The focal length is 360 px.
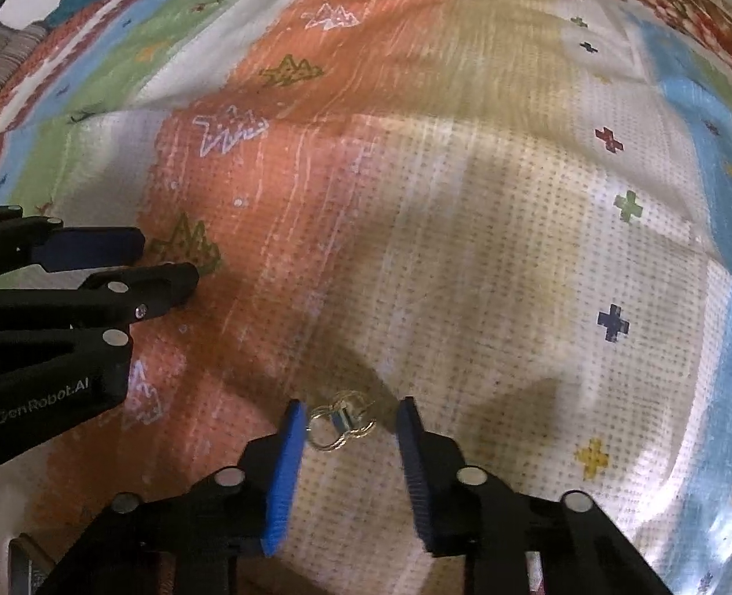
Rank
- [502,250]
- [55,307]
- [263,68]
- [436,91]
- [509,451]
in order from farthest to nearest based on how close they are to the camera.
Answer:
[263,68] → [436,91] → [502,250] → [509,451] → [55,307]

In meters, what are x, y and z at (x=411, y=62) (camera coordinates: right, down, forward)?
(0.027, -0.136, 0.173)

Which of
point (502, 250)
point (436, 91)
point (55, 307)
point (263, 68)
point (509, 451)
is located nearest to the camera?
point (55, 307)

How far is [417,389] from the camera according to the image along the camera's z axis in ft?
0.404

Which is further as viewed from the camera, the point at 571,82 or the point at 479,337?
the point at 571,82

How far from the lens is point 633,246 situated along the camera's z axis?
129mm

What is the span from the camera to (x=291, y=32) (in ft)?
0.629

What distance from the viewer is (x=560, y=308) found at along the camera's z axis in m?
0.127

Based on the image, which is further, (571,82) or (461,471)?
(571,82)

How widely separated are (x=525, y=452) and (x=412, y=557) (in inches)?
2.22

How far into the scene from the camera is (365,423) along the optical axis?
0.120 m

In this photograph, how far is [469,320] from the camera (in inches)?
5.08

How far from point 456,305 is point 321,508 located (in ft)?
0.294

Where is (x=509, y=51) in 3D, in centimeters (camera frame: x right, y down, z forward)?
(9.3, -16.1, 17.7)

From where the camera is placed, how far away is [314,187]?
0.486 ft

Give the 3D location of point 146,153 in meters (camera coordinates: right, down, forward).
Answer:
(-0.117, -0.080, 0.155)

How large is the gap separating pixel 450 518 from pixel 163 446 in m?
0.116

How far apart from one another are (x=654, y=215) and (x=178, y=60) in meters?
0.311

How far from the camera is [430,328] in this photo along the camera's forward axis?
13.0 cm

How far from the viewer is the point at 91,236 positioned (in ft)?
0.377

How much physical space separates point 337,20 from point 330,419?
250 millimetres
